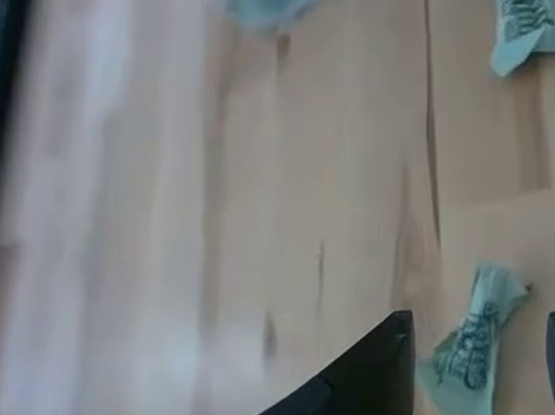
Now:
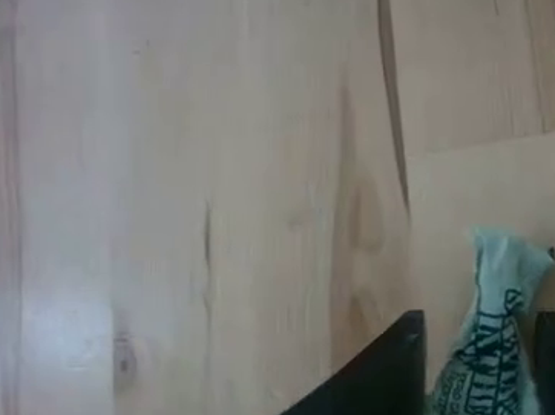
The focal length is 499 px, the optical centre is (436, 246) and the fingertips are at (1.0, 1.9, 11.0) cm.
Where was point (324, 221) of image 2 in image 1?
[389, 251]
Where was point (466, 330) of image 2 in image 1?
[462, 321]
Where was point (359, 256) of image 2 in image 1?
[410, 274]
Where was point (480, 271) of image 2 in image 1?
[476, 286]
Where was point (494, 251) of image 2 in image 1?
[488, 273]
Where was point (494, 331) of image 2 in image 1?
[473, 325]
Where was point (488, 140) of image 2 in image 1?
[491, 198]
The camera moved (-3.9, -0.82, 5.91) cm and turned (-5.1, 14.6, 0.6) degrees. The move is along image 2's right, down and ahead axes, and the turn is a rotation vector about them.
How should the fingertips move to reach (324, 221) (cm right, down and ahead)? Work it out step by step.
Same point in image 1: (389, 251)
Lens distortion: small
Without the rotation = (389, 251) rotated by (5.1, -14.6, -0.6) degrees = (254, 206)
Parallax in x = 254 - 324 = -70 px
Pixels from centre = 254 - 436 = -182 px
Depth = (focal length * move right - pixels from centre * move ahead) / parallax = (499 * (-3.9) - (-182) * 5.91) / (-70) = (-1946.1 - (-1075.62)) / (-70) = -870.48 / (-70) = 12.4 cm
Right of the camera = (x - centre x) * depth / focal length = (324 - 436) * 12.4 / 499 = -2.8 cm
Down from the camera = (y - centre y) * depth / focal length = (221 - 246) * 12.4 / 499 = -0.6 cm
From the fingertips = (right, down, depth) - fingertips = (-2.8, -0.6, 12.4) - (1.0, 1.9, 11.0) = (-3.8, -2.5, 1.4) cm
Between the fingers? no
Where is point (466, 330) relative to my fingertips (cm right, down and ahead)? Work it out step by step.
Same point in image 1: (462, 321)
Lens distortion: small
Without the rotation = (462, 321) rotated by (5.1, -14.6, -0.6) degrees = (334, 277)
Parallax in x = 334 - 466 = -132 px
Pixels from centre = 334 - 436 = -102 px
Depth = (focal length * move right - pixels from centre * move ahead) / parallax = (499 * (-3.9) - (-102) * 5.91) / (-132) = (-1946.1 - (-602.82)) / (-132) = -1343.28 / (-132) = 10.2 cm
Right of the camera = (x - centre x) * depth / focal length = (466 - 436) * 10.2 / 499 = 0.6 cm
Down from the camera = (y - centre y) * depth / focal length = (330 - 246) * 10.2 / 499 = 1.7 cm
From the fingertips = (right, down, depth) - fingertips = (0.6, 1.7, 10.2) - (1.0, 1.9, 11.0) = (-0.4, -0.2, -0.8) cm
Between the fingers? yes
